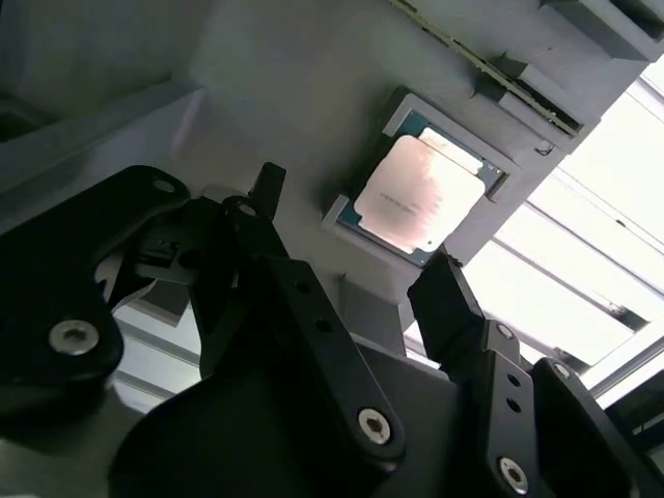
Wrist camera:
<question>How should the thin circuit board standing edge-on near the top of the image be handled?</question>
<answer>It should be held gently by its edges, without bending it or touching its contacts.</answer>
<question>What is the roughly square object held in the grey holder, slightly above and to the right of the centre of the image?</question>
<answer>A computer processor (CPU)</answer>
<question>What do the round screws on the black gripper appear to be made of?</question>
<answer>The screws appear to be made of silver-coloured metal.</answer>
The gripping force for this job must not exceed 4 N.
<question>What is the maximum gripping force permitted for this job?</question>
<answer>4 N</answer>
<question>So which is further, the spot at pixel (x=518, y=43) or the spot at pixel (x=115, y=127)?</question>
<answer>the spot at pixel (x=518, y=43)</answer>
